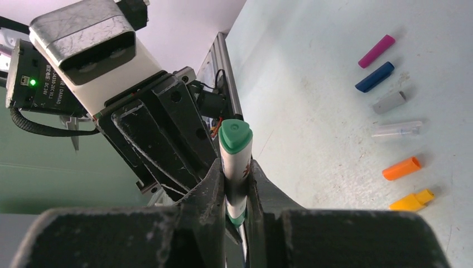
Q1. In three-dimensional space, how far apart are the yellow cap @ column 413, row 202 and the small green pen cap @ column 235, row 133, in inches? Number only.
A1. 7.6

